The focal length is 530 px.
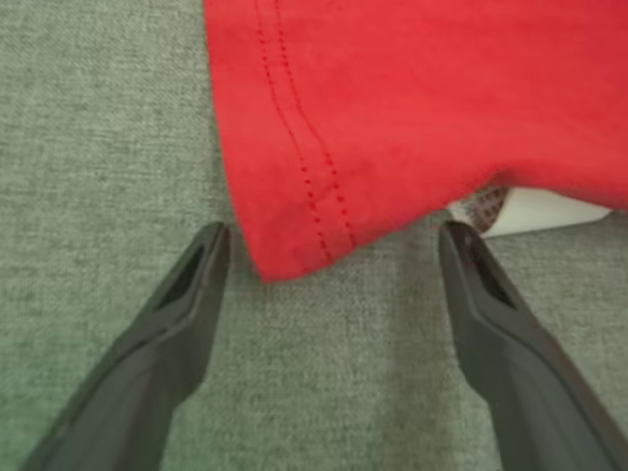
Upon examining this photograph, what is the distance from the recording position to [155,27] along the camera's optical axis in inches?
4.47

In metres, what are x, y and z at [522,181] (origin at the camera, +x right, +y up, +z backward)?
(0.042, 0.011, -0.106)

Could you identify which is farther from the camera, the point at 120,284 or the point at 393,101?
the point at 393,101

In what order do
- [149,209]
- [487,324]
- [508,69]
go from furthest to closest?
[508,69]
[149,209]
[487,324]

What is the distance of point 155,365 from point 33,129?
0.056 metres

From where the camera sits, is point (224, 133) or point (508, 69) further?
point (508, 69)

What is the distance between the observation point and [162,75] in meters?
0.109

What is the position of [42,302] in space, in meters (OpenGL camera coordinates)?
(-0.047, -0.011, -0.092)

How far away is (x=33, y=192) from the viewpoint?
9.6 centimetres

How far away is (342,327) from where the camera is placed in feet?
0.330

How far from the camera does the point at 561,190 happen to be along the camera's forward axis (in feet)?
0.354

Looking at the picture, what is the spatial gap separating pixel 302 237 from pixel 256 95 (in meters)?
0.033

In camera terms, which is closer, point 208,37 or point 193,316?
point 193,316

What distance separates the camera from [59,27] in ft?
0.360

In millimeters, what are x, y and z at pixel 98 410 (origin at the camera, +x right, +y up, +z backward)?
(-27, -22, -68)

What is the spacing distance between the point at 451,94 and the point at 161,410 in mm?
90

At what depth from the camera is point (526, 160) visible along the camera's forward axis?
10.4cm

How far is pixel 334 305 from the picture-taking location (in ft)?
0.332

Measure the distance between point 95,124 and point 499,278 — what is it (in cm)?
8.1

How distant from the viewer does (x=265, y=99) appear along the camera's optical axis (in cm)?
10.8

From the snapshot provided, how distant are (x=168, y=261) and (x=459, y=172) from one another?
0.057 meters

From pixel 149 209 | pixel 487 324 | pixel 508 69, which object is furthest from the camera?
pixel 508 69
